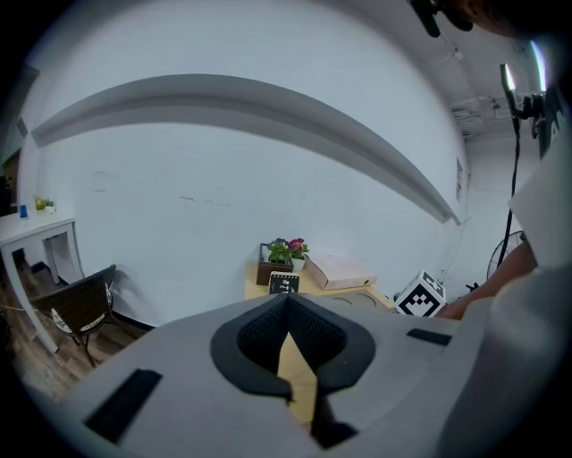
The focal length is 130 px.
Query: Where along the depth axis is the surface at x=193, y=183, counting from the camera?
Result: Approximately 50.9 centimeters
Query: How far is the surface at x=376, y=188 from where the picture was taken?
Result: Approximately 75.6 centimeters
Query: Could you check if the surface at x=273, y=255 is closer to the camera than 30 centimeters? Yes or no?
Result: No
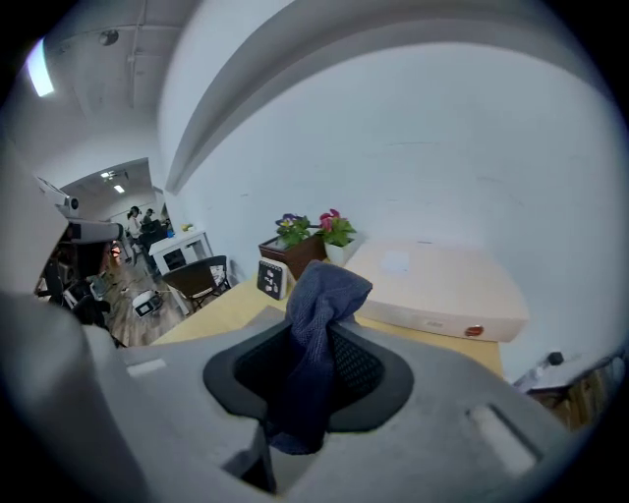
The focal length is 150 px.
Query: Where along the depth axis is the surface at x=251, y=285, counting from the camera?
Result: Approximately 40.6 centimeters
Query: How far is the surface at x=350, y=318 from where the picture was taken?
Result: Approximately 10.6 centimeters
Query: Could you check if the surface at x=317, y=150 is closer to the camera than 100 centimeters? Yes or no?
Result: Yes
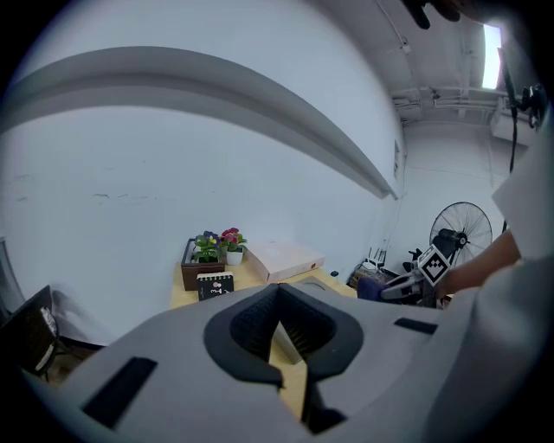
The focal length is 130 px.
Query: Where along the depth axis is the surface at x=215, y=170, counting from the camera?
Result: Approximately 47.1 centimeters
Query: How far is the surface at x=340, y=235 from where the picture was taken?
Result: Approximately 111.7 centimeters
Query: Could you check if the surface at x=383, y=141 is closer to the camera than 200 centimeters? Yes or no?
Result: Yes
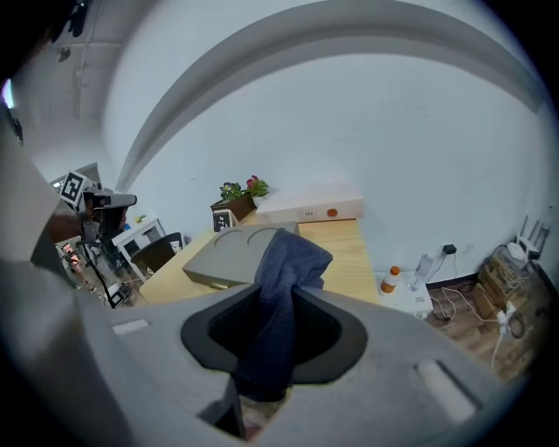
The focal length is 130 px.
Query: Where along the depth axis is the surface at x=194, y=305, counting from the camera?
Result: Approximately 6.2 centimeters
Query: How far is the surface at x=368, y=195 from where the picture was taken?
Result: Approximately 49.3 centimeters
Query: Could you check if the surface at x=320, y=265 is closer to the camera than 5.1 centimeters? Yes or no?
Result: No
